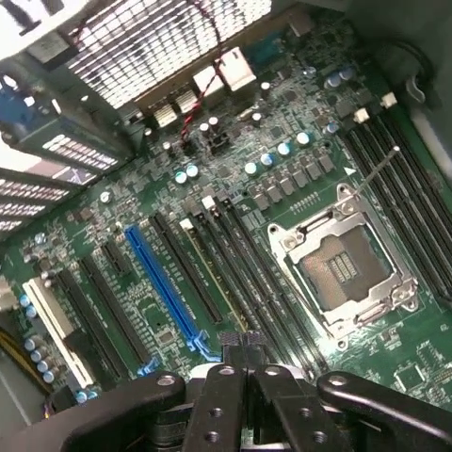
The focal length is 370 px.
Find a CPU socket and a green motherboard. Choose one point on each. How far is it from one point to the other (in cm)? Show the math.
CPU socket: at (340, 259), depth: about 26.1 cm
Green motherboard: at (200, 211), depth: about 24.9 cm
Offset across the image: about 10.4 cm
Depth offset = 26.1 - 24.9 = 1.2 cm
Distance = sqrt(offset across the image^2 + depth offset^2) = sqrt(10.4^2 + 1.2^2) = 10.5 cm
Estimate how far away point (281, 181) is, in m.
0.26
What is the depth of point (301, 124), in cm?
26.2
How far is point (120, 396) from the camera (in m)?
0.09
